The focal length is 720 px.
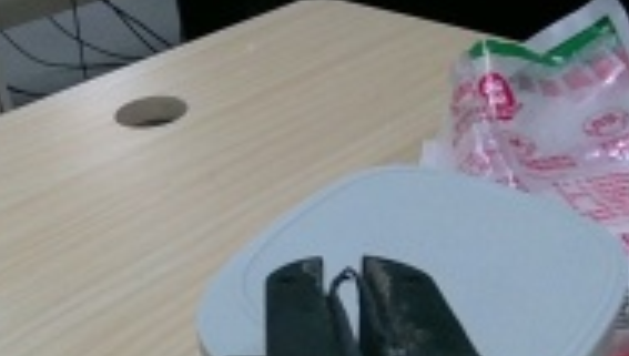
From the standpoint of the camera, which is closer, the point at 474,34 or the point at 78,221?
the point at 78,221

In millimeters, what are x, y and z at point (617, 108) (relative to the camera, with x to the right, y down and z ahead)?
(134, -30, 332)

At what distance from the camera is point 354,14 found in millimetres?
650

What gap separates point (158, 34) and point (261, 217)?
64.46 inches

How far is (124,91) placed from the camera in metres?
0.53

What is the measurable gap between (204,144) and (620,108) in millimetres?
240

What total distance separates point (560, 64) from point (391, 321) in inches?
11.92

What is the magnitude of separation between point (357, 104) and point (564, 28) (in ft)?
0.50

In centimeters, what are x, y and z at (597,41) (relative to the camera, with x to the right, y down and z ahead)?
(13.6, -6.5, 36.3)

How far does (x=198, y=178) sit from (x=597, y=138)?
215mm

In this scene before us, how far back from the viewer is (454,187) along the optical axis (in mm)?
178

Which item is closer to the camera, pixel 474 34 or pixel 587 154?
pixel 587 154

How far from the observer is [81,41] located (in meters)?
1.80

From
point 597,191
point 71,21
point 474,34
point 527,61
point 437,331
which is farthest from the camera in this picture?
point 71,21

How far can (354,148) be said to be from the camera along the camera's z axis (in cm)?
44.0

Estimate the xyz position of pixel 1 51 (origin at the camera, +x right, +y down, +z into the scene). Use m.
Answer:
(-0.731, -0.293, 1.700)

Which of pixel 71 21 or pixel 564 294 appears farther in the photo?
pixel 71 21

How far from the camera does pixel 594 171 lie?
304 millimetres

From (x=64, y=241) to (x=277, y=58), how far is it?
0.26m

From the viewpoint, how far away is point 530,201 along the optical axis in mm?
171

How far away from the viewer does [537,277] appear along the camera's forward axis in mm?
149

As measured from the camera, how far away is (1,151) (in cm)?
46.2

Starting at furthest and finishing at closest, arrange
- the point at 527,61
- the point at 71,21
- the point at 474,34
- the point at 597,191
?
the point at 71,21
the point at 474,34
the point at 527,61
the point at 597,191
